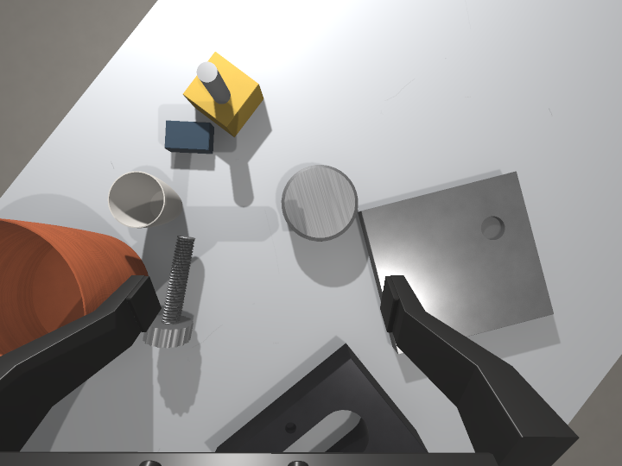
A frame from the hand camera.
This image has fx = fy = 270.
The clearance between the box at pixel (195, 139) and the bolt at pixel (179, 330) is 10.0 centimetres.
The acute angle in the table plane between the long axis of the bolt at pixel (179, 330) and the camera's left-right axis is 80°.
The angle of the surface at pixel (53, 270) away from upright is 90°.
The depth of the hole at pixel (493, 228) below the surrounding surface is 0.6 centimetres.
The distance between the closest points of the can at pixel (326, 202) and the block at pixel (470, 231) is 0.5 centimetres.
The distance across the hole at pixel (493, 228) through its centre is 2.7 centimetres.
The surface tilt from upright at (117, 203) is 4°.
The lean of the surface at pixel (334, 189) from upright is 90°.
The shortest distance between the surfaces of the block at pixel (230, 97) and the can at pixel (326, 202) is 9.0 centimetres.
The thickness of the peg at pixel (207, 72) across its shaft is 2.0 centimetres.
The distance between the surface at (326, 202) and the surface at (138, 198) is 21.3 centimetres.
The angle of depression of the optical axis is 89°.
